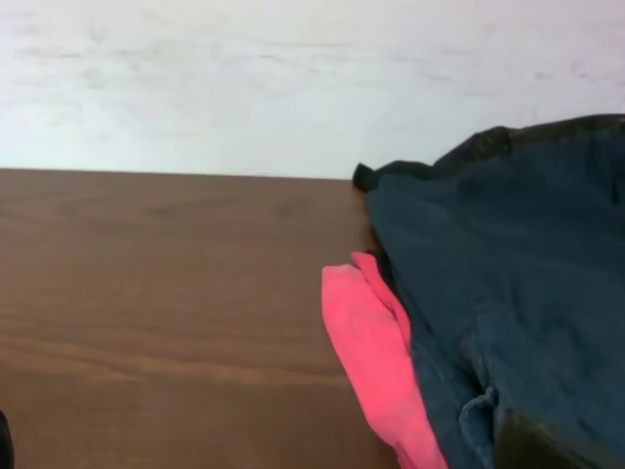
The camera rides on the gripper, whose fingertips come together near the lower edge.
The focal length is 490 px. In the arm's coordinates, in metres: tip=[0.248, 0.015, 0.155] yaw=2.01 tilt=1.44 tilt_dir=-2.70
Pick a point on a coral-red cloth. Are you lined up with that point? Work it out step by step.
Coral-red cloth: at (383, 363)
Going straight down, the gripper lands: below the image
Gap right in the image: about 0.087 m
Gap up in the image: about 0.187 m
Image right, in the arm's axes = (cos(yaw), sin(yaw)) = (cos(2.01), sin(2.01)) = (-0.425, 0.905)
Image up, in the arm's axes = (-sin(yaw), cos(yaw)) = (-0.905, -0.425)
Move = gap right * image right + gap up * image up = 0.087 * (-0.425, 0.905) + 0.187 * (-0.905, -0.425) = (-0.206, -0.001) m
New position = tip + move = (0.248, 0.015) + (-0.206, -0.001) = (0.042, 0.014) m
Length of the move = sqrt((-0.206)^2 + (-0.001)^2) = 0.206 m
Lined up (within 0.02 m)? 0.206 >= 0.02, so no
